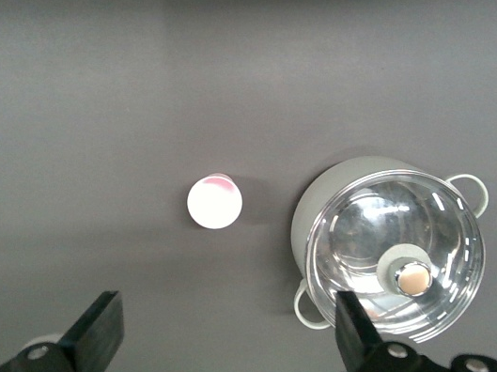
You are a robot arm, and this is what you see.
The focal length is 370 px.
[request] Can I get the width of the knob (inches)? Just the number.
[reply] 1.6
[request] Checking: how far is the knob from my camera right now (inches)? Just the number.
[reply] 16.6
